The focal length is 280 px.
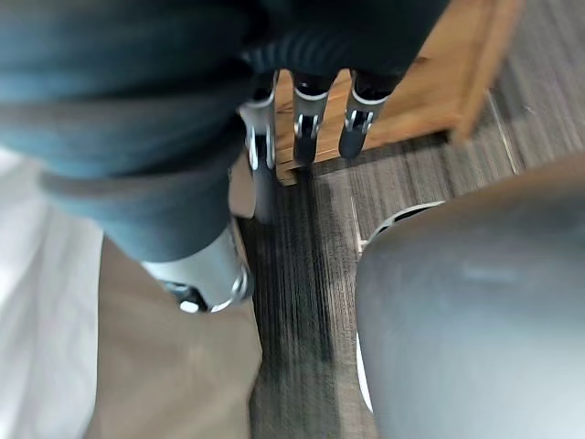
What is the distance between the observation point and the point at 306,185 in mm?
674

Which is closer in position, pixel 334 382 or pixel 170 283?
pixel 170 283

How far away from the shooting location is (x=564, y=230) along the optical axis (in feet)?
0.20

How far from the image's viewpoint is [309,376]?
0.57m

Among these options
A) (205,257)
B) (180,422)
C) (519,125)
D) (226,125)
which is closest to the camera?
(226,125)

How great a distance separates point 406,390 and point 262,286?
1.903 ft

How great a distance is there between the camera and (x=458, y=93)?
0.39 meters

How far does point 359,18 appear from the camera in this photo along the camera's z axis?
0.171 ft

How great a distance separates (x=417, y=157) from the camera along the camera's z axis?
59.1 cm

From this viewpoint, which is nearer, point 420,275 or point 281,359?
point 420,275

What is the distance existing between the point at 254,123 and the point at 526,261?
125mm

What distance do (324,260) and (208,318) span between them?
345 millimetres

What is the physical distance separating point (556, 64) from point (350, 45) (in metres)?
0.76

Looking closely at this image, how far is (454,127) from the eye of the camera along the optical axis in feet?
1.61

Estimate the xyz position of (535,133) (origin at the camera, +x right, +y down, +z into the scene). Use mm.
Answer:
(475, -183, 519)

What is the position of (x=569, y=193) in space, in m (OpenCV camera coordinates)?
(0.066, -0.009, 0.063)

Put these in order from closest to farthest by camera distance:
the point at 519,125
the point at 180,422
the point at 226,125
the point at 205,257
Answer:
the point at 226,125 → the point at 205,257 → the point at 180,422 → the point at 519,125

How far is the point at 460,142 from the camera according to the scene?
1.837 ft

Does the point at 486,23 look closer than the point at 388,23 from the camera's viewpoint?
No

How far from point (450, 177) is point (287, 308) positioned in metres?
0.44

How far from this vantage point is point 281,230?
67.1 cm

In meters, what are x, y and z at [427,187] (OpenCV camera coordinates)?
(0.293, -0.089, 0.570)
